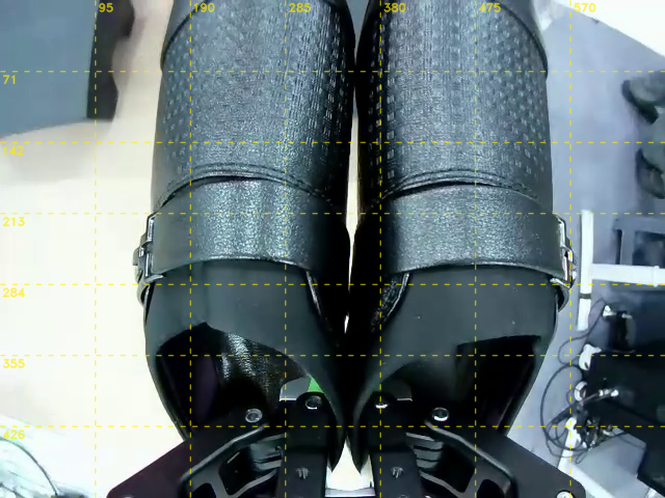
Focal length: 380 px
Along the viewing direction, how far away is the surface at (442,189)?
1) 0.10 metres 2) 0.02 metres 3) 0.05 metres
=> 1) 0.10 metres
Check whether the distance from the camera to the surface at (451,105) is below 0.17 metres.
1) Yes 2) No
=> 1) Yes
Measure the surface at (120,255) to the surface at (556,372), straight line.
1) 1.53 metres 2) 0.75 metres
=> 1) 1.53 metres
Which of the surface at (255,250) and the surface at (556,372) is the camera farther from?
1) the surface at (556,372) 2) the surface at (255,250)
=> 1) the surface at (556,372)
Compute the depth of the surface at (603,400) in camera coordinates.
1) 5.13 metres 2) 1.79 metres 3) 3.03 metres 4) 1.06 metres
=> 4) 1.06 metres
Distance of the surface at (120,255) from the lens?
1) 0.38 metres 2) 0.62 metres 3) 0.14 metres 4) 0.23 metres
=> 1) 0.38 metres
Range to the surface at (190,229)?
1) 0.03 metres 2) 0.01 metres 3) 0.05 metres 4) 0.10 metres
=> 4) 0.10 metres
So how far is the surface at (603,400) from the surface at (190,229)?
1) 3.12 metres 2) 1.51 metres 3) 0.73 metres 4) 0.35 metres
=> 2) 1.51 metres
